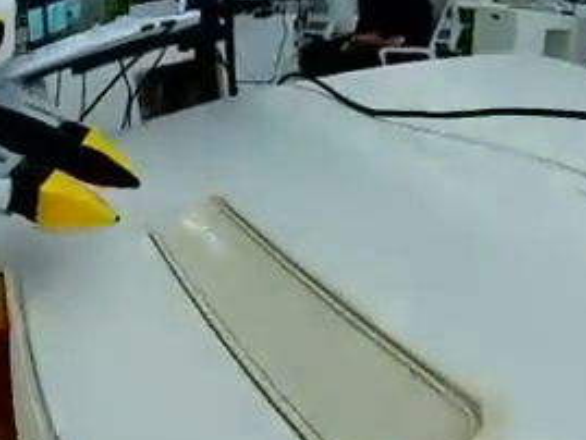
Depth reading at point (x=297, y=323) (m)?

0.202 m

What depth does the camera see point (x=471, y=210) at (m)?

0.275 m

Find the depth of point (x=201, y=238). (in m)

0.281 m

hey which is further back, point (x=558, y=77) or point (x=310, y=358)

point (x=558, y=77)

Can you measure point (x=201, y=238) to point (x=127, y=377) (m)?

0.112 m

Say which is nearer to the lens: point (x=388, y=177) or point (x=127, y=377).

point (x=127, y=377)

